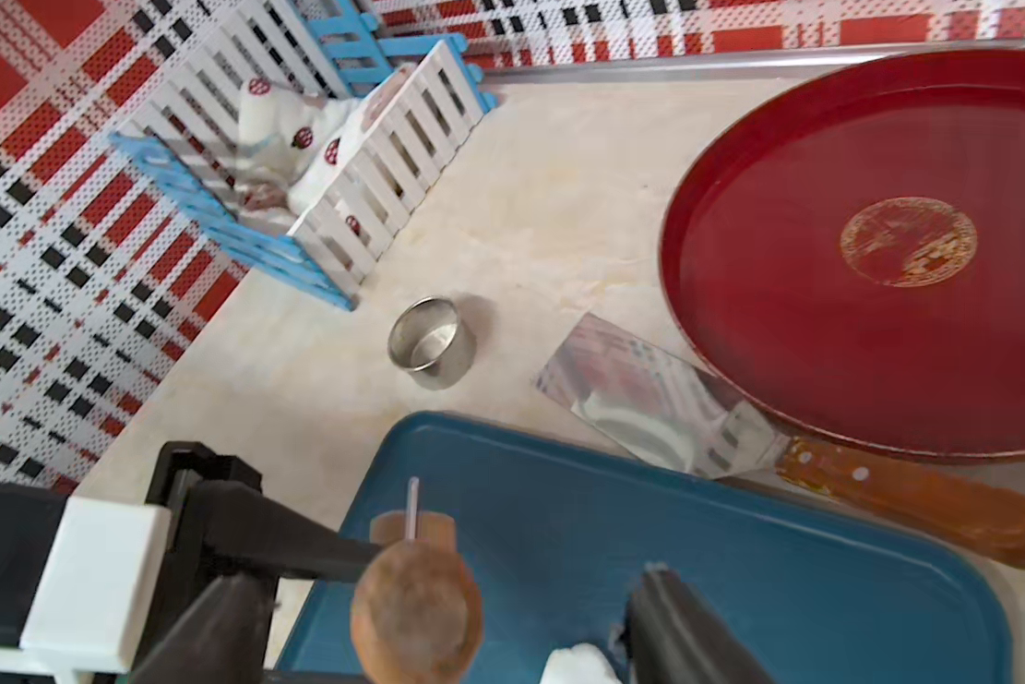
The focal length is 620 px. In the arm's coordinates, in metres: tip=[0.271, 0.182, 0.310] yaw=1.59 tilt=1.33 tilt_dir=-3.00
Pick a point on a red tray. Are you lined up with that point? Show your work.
Red tray: pixel (743, 339)
Where the gripper would land if lowered straight down: below the picture
Gap right in the picture ≈ 0.087 m
Gap up in the picture ≈ 0.244 m
Picture right, in the arm's axes = (cos(yaw), sin(yaw)) = (cos(1.59), sin(1.59)) = (-0.019, 1.000)
Picture up, in the arm's axes = (-sin(yaw), cos(yaw)) = (-1.000, -0.019)
Move = gap right · picture right + gap up · picture up = 0.087 · (-0.019, 1.000) + 0.244 · (-1.000, -0.019) = (-0.246, 0.082) m
Target = tip + move = (0.271, 0.182) + (-0.246, 0.082) = (0.025, 0.264) m
Distance to move = √((-0.246)² + 0.082²) = 0.259 m
Lined up (within 0.02 m)? 0.259 ≥ 0.02, so no
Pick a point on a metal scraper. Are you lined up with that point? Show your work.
Metal scraper: pixel (647, 396)
Where the gripper would land if lowered straight down: below the picture
Gap right in the picture ≈ 0.017 m
Gap up in the picture ≈ 0.228 m
Picture right, in the arm's axes = (cos(yaw), sin(yaw)) = (cos(1.59), sin(1.59)) = (-0.019, 1.000)
Picture up, in the arm's axes = (-sin(yaw), cos(yaw)) = (-1.000, -0.019)
Move = gap right · picture right + gap up · picture up = 0.017 · (-0.019, 1.000) + 0.228 · (-1.000, -0.019) = (-0.228, 0.013) m
Target = tip + move = (0.271, 0.182) + (-0.228, 0.013) = (0.043, 0.195) m
Distance to move = √((-0.228)² + 0.013²) = 0.228 m
Lined up (within 0.02 m)? 0.228 ≥ 0.02, so no
